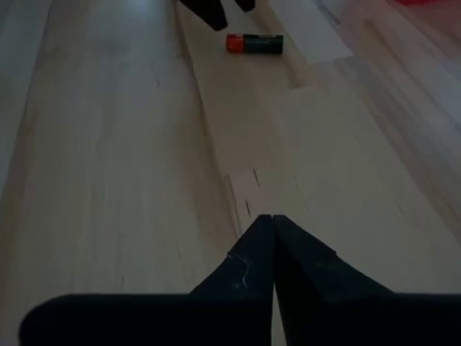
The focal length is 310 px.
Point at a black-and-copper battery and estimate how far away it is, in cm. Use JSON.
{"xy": [242, 43], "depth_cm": 26.4}
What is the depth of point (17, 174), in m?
0.205
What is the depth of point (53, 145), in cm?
21.9
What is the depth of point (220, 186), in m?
0.191
